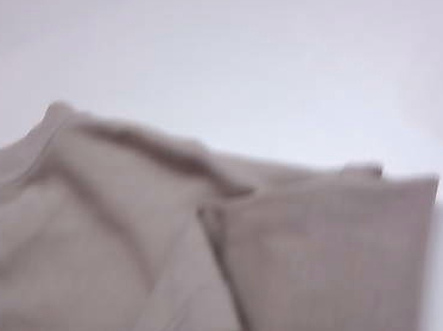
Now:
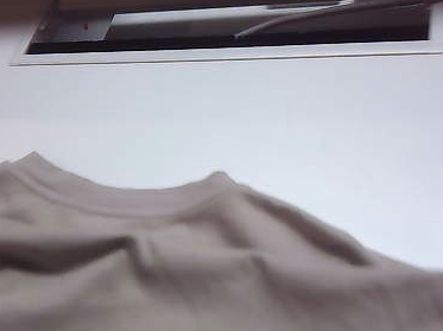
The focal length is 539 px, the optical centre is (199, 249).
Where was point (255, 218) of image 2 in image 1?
[95, 156]
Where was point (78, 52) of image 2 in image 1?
out of view
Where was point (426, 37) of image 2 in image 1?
out of view
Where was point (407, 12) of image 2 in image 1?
out of view
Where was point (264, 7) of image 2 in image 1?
out of view
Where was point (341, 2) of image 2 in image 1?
out of view
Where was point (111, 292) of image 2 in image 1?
out of view
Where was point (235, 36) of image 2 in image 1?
out of view
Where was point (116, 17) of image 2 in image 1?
out of view
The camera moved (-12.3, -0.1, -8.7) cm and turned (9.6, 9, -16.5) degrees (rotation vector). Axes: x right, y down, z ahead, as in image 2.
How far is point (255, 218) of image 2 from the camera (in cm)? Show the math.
Match in image 1: (95, 156)
Lens distortion: small
Without the rotation = (95, 156) rotated by (-9.6, -9, 16.5) degrees = (27, 206)
Parallax in x = 27 - 255 = -228 px
Pixels from centre = 27 - 199 = -172 px
Depth = (focal length × move right - pixels from centre × move ahead) / parallax = (539 × (-12.3) - (-172) × (-8.7)) / (-228) = (-6629.7 - 1496.4) / (-228) = -8126.1 / (-228) = 35.6 cm
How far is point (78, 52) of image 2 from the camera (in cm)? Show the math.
Match in image 1: out of view, so can't triangulate
Estimated depth ≈ 51.8 cm
